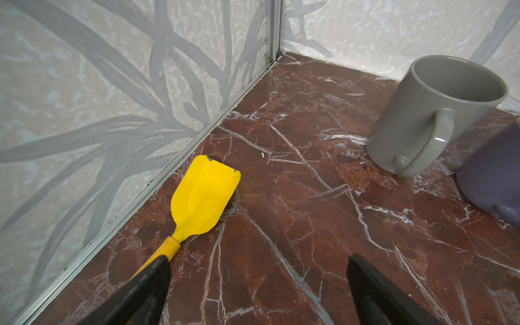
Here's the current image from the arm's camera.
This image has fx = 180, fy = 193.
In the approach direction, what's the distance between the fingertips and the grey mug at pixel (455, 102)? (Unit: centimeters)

10.3 centimeters

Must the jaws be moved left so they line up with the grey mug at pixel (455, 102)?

no

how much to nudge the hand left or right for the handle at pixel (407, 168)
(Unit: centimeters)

15.8 centimeters to the right

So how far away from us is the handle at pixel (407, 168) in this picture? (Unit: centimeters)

19.2 centimeters

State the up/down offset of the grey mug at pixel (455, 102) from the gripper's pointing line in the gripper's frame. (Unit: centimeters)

5.9 centimeters up

